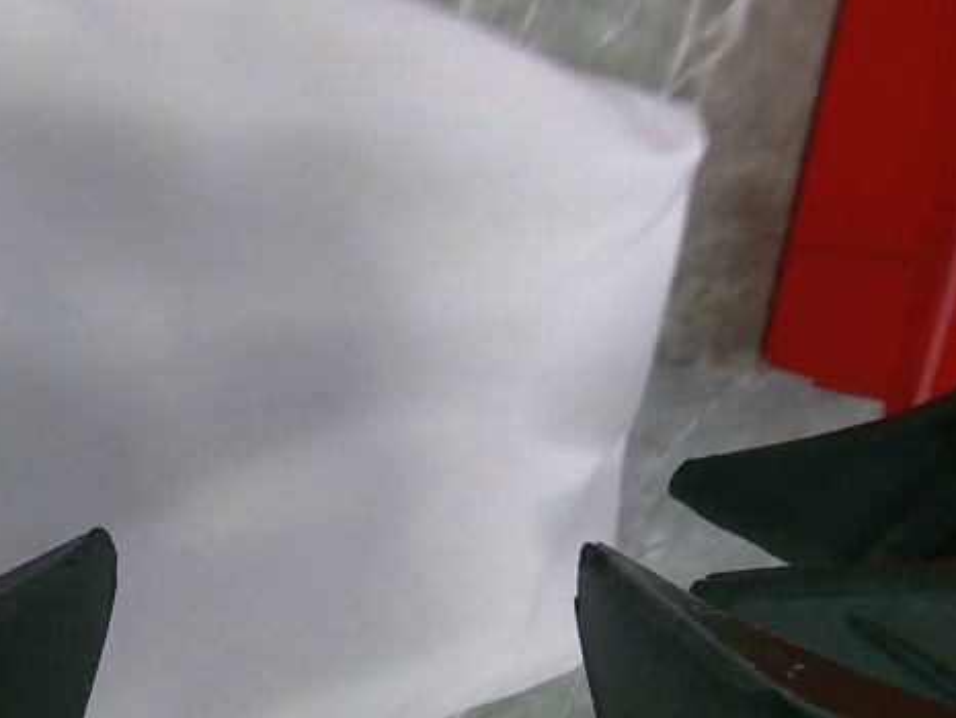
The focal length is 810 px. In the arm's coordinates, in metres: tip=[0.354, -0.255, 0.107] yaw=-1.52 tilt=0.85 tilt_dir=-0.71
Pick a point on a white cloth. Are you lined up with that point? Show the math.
White cloth: pixel (243, 267)
Where the gripper would land if it went straight down: (149, 445)
Error right in the image ~ 0.028 m
Error up in the image ~ 0.046 m
Image right, in the arm's axes = (cos(yaw), sin(yaw)) = (cos(-1.52), sin(-1.52)) = (0.051, -0.999)
Image up, in the arm's axes = (-sin(yaw), cos(yaw)) = (0.999, 0.051)
Move = error right * image right + error up * image up = 0.028 * (0.051, -0.999) + 0.046 * (0.999, 0.051) = (0.047, -0.026) m
Target = tip + move = (0.354, -0.255) + (0.047, -0.026) = (0.401, -0.281) m
Distance to move = sqrt(0.047**2 + (-0.026)**2) = 0.054 m
Lined up (within 0.02 m)? 0.054 >= 0.02, so no
